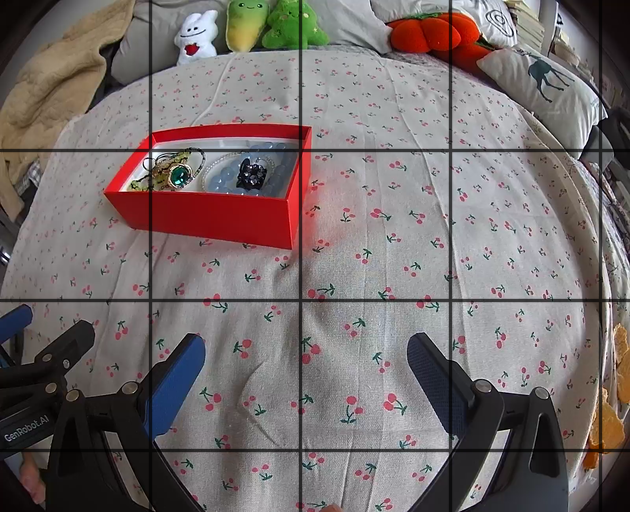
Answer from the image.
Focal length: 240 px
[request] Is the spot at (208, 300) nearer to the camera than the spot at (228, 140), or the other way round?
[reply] The spot at (208, 300)
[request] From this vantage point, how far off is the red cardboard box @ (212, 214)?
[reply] 16.3 centimetres
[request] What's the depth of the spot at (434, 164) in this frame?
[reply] 22.8 centimetres
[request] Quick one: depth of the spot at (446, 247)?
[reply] 18.0 centimetres
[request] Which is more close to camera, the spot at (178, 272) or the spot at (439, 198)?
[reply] The spot at (178, 272)
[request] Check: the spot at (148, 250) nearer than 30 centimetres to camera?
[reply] Yes
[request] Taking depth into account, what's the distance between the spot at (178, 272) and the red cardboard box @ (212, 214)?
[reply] 5.9 centimetres
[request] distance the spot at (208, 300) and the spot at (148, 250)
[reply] 8.7 centimetres
